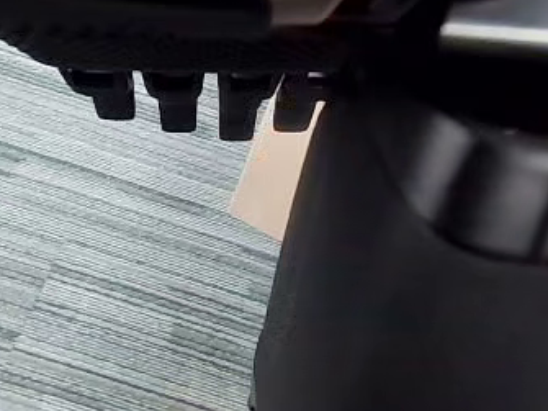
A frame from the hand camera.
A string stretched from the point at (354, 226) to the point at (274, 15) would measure 23 millimeters.
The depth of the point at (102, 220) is 569 millimeters.
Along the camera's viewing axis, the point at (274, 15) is 50 millimeters out.
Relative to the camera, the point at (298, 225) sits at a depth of 67 millimeters.
